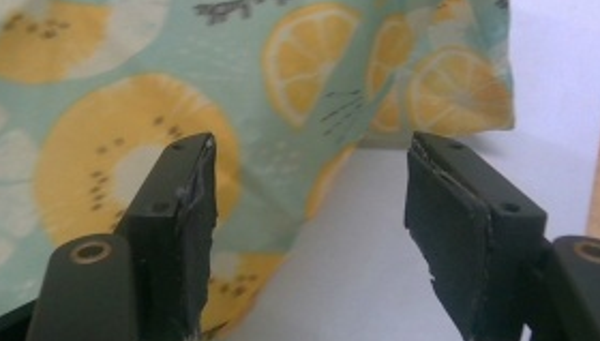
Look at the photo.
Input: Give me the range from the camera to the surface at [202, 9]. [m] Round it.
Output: Roughly 0.11 metres from the viewpoint.
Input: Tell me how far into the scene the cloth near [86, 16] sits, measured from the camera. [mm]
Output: 105 millimetres.
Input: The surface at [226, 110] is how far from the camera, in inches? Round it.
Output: I'd say 4 inches.
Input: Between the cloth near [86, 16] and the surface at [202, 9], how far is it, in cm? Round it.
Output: I'd say 3 centimetres.
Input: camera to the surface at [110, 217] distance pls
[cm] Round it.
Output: It's roughly 10 centimetres from the lens.
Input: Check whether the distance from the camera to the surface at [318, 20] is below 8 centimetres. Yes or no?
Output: No.
